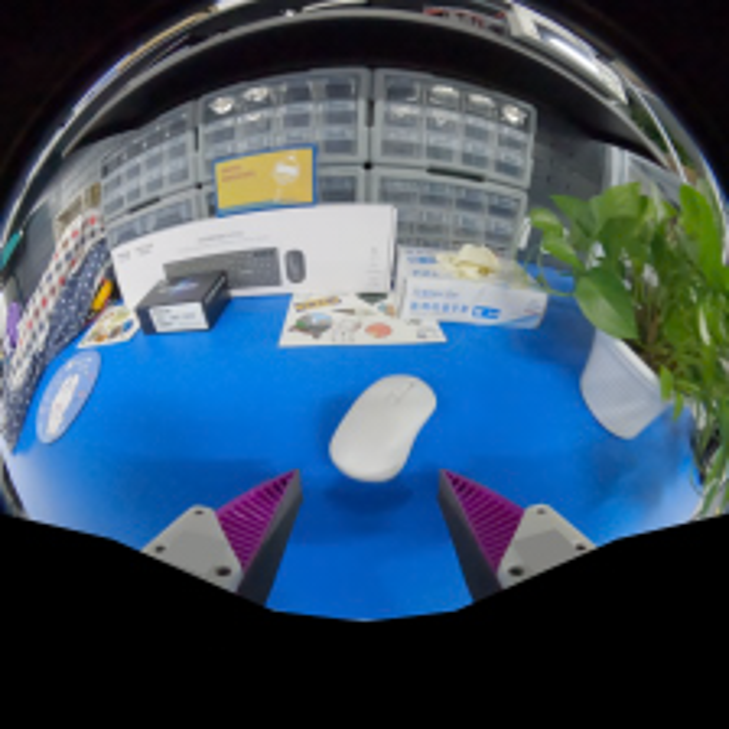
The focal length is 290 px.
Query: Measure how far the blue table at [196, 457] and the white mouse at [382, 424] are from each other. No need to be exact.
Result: 174 millimeters
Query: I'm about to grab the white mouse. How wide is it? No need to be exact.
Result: 60 millimeters
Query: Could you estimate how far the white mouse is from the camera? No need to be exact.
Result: 226 millimeters
